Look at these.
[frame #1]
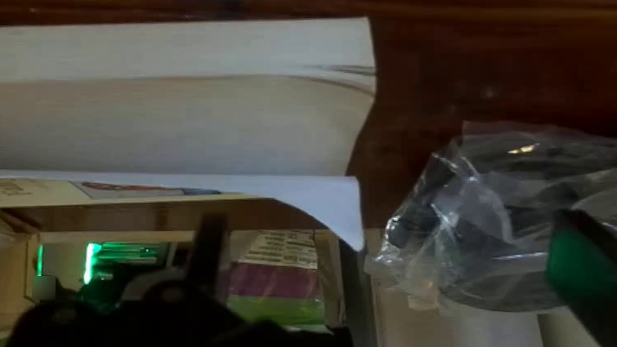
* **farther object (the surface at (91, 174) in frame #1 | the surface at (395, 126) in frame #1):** the surface at (395, 126) in frame #1
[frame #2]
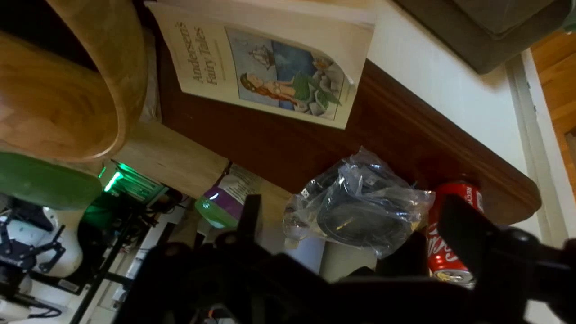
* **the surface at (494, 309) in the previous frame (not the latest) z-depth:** 38 centimeters
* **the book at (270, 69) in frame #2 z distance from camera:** 33 centimeters
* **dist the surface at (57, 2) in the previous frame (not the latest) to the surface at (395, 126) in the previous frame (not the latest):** 17 centimeters
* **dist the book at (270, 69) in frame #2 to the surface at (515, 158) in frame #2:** 57 centimeters
